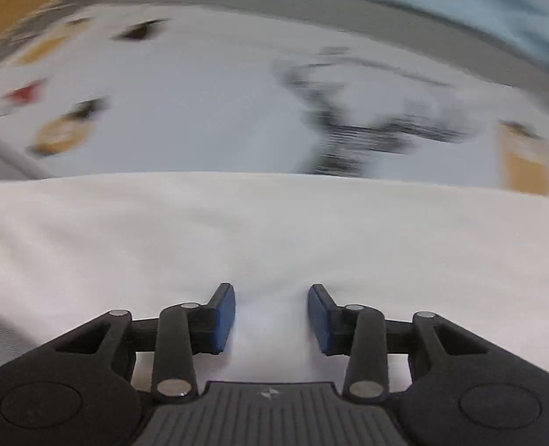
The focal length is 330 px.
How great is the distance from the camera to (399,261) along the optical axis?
167 mm

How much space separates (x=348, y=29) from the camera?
31.9cm

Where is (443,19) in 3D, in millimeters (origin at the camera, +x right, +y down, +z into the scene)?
(245, -291, 360)

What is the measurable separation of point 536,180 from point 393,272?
0.520ft

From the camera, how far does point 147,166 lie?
208 mm

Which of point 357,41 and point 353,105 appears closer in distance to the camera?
point 353,105

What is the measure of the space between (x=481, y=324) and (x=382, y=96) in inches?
7.42

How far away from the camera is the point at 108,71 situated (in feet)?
0.938

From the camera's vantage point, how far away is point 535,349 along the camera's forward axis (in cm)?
13.2

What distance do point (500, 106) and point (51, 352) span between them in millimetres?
358

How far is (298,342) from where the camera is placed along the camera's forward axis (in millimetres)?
146

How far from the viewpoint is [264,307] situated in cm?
15.6

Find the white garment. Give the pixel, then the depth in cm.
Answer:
[281,236], 17.8 cm

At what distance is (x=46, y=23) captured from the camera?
41.3cm

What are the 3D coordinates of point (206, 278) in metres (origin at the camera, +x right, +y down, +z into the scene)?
(-0.035, 0.028, 0.165)

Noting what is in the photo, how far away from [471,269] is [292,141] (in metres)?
0.140

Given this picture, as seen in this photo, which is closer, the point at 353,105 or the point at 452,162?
the point at 452,162

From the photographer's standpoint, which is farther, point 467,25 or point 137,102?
point 467,25
